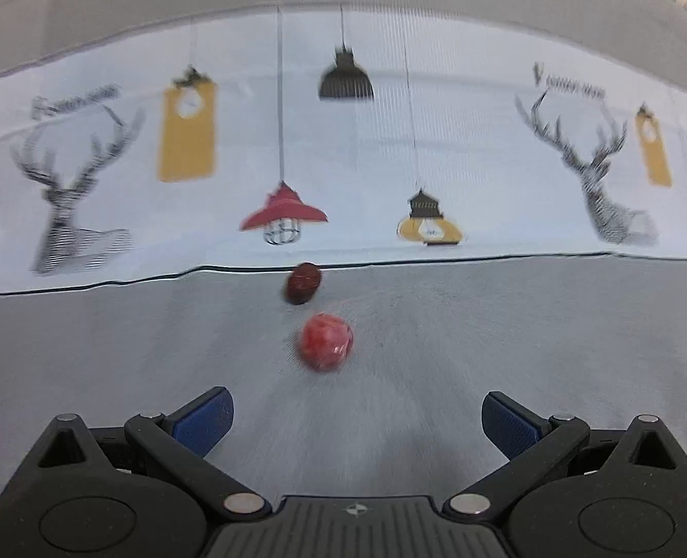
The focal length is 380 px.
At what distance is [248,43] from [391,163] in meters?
0.211

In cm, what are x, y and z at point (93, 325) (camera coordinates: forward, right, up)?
(25.2, -19.5, -3.3)

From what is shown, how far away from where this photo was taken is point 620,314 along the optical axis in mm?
265

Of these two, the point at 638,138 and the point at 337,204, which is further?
the point at 638,138

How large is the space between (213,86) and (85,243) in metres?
0.212

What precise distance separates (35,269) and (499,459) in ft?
1.453

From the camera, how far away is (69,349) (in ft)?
0.758

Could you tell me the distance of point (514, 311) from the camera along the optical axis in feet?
0.885

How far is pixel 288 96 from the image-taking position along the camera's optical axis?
0.370 metres

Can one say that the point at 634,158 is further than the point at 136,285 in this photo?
Yes

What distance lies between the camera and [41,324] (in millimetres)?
250

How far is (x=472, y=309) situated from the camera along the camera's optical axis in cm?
27.1

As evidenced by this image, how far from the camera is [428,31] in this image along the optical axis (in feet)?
1.218

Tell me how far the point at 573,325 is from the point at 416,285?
0.421 ft

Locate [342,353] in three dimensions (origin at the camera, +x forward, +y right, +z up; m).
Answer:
(0.222, -0.001, -0.044)

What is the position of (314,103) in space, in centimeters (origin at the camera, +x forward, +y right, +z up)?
(37.3, -3.1, 18.4)

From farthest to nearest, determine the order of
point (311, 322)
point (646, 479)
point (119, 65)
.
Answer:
point (119, 65) > point (311, 322) > point (646, 479)

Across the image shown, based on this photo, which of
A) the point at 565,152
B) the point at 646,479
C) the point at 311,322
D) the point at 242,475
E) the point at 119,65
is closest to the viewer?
the point at 646,479

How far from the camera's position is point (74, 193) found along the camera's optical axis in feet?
1.149

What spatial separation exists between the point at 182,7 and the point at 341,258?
35.5 cm

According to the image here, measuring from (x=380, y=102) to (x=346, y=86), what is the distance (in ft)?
0.134

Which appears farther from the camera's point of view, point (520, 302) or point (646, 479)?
point (520, 302)

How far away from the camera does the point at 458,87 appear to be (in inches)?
15.07
